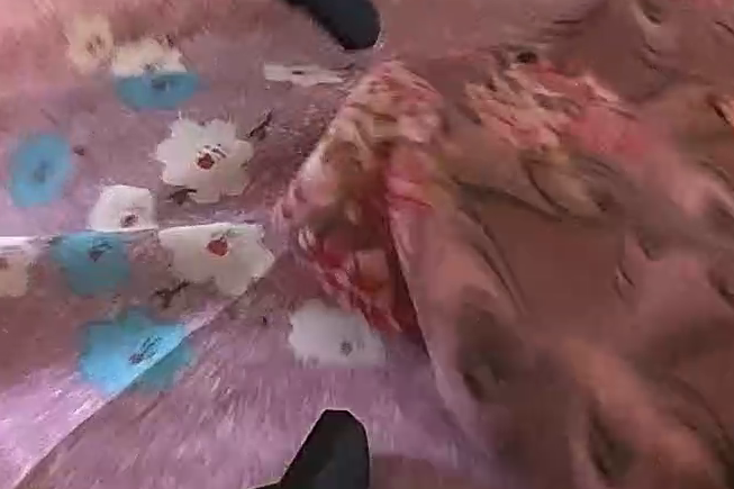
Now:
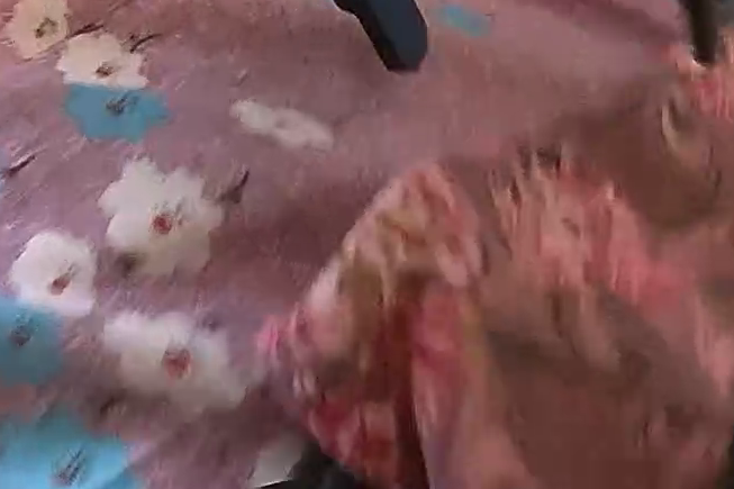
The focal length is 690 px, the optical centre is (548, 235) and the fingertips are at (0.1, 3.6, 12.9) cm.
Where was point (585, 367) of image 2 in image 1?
[558, 209]
